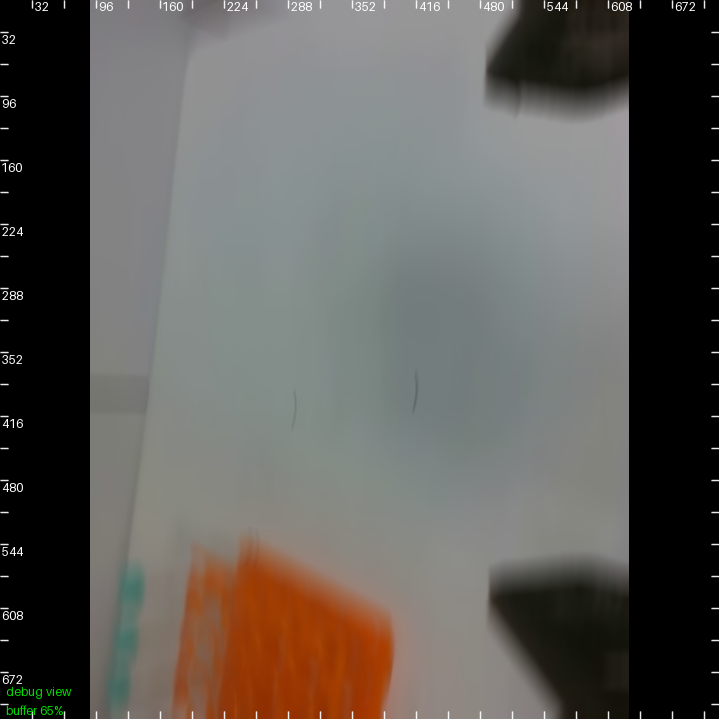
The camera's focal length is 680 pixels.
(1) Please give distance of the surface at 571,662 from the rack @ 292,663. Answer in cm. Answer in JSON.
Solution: {"value_cm": 41.2}
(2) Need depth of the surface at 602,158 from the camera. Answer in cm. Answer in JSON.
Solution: {"value_cm": 40.1}
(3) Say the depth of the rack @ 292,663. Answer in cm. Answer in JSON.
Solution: {"value_cm": 46.6}
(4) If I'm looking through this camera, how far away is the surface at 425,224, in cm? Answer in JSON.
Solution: {"value_cm": 48.5}
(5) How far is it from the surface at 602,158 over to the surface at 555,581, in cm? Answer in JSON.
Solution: {"value_cm": 33.3}
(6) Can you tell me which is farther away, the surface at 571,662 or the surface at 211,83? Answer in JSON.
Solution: {"value": "surface at 211,83"}
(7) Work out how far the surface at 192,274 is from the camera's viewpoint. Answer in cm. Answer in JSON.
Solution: {"value_cm": 67.8}
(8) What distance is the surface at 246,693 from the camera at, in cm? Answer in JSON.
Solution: {"value_cm": 49.0}
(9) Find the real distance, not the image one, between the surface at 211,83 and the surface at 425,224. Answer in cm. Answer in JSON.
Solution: {"value_cm": 32.4}
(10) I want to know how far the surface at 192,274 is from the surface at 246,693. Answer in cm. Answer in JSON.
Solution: {"value_cm": 38.1}
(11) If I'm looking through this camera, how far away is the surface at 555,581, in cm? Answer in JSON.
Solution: {"value_cm": 12.5}
